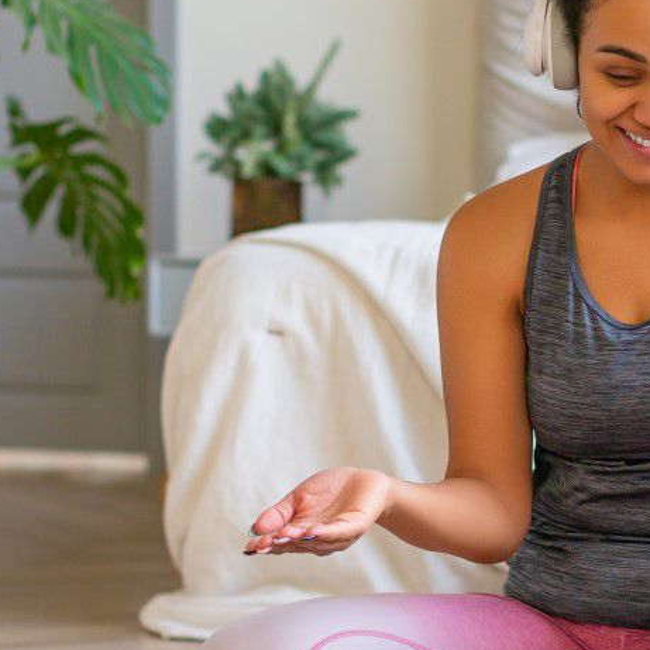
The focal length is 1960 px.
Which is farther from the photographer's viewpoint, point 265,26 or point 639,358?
point 265,26

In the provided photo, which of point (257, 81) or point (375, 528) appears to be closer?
point (375, 528)

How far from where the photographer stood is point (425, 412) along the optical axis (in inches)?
95.7

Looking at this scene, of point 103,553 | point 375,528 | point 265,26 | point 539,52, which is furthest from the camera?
point 265,26

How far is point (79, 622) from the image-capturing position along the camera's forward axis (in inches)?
102

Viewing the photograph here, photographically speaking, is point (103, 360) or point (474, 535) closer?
point (474, 535)

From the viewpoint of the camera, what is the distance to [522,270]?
1.69 meters

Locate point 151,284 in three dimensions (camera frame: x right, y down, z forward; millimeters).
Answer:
(-316, -74, 3592)

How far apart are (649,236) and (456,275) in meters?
0.17

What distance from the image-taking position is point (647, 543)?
164 centimetres

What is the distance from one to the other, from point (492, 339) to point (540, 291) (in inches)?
2.3

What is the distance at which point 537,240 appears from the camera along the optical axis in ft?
5.53

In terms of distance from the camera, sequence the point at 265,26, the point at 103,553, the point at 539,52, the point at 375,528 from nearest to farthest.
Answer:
the point at 539,52
the point at 375,528
the point at 103,553
the point at 265,26

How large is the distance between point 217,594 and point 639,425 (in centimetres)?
97

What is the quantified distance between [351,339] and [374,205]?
1726 millimetres

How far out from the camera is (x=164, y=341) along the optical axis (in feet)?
12.2

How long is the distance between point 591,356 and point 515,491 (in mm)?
138

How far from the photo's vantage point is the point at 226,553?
2.45 metres

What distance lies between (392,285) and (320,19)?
1.81 m

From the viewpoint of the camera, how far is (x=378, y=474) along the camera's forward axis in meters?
1.43

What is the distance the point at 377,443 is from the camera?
242cm

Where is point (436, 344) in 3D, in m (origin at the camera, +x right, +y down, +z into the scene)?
(0.14, 0.02, 2.40)

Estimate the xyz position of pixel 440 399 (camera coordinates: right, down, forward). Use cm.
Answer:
(14, 9, 240)
